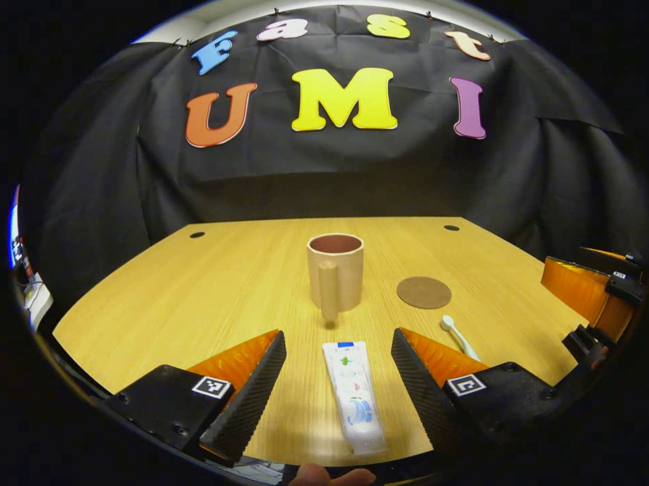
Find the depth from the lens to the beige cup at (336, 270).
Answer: approximately 8.7 inches
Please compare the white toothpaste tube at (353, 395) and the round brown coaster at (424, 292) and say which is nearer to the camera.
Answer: the white toothpaste tube
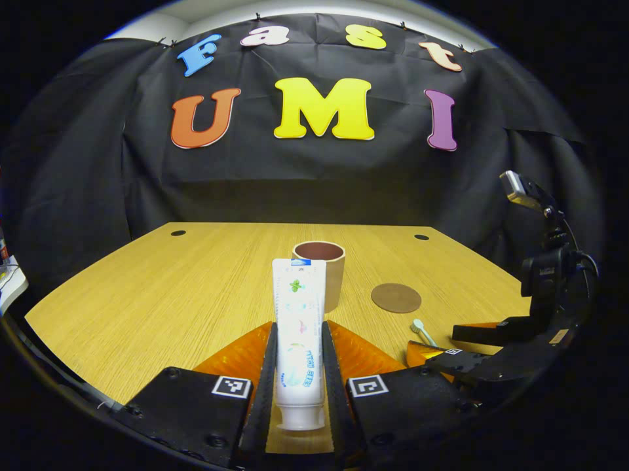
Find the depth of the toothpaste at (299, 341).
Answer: approximately 4.5 inches
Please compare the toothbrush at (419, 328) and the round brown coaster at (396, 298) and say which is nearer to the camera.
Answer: the toothbrush
